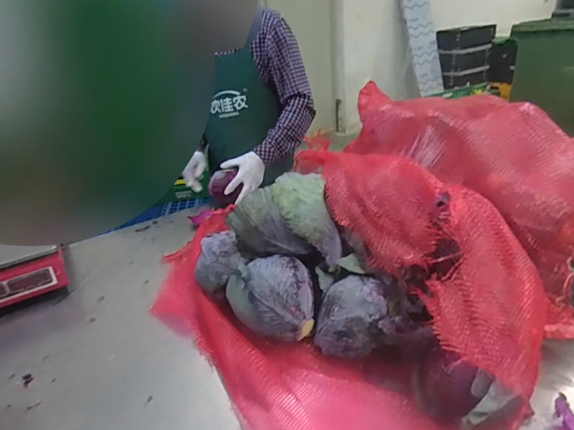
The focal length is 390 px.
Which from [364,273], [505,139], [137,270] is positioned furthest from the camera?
[137,270]

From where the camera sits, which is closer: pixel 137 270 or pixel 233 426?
pixel 233 426

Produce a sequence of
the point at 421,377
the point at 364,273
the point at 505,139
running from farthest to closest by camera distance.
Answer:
1. the point at 505,139
2. the point at 364,273
3. the point at 421,377

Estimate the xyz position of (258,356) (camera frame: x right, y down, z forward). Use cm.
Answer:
(-4.5, 22.4, 61.7)

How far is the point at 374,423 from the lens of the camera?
1.776ft

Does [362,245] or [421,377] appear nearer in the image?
[421,377]

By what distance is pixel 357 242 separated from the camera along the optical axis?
71.0cm

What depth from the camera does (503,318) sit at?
0.507 m

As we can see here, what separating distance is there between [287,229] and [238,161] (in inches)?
23.74

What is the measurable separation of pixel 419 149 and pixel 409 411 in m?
0.521

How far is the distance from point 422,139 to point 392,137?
3.31 inches

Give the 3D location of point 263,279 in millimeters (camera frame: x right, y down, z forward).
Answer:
(-39, 109, 663)

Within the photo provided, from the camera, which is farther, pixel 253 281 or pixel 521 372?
pixel 253 281

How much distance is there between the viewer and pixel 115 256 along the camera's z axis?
1.025 m

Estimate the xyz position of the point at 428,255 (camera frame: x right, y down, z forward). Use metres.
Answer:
(0.221, 0.062, 0.606)

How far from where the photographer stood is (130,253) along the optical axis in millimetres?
1030

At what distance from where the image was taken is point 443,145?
2.661 feet

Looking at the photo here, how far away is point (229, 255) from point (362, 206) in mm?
270

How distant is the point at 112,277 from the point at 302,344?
21.17 inches

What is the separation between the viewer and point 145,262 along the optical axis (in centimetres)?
100.2

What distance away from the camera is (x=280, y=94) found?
1.269 m

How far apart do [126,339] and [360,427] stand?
458 millimetres

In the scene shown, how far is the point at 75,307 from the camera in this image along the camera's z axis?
0.878 metres
